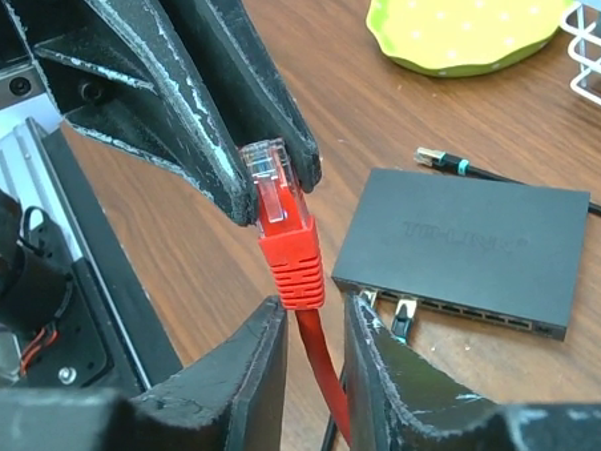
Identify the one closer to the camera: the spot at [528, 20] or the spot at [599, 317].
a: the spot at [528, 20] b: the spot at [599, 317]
b
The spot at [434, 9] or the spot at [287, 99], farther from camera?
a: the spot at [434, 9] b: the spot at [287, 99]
a
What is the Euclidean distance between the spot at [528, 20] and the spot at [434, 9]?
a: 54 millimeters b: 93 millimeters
b
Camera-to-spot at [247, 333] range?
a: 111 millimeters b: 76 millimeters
a
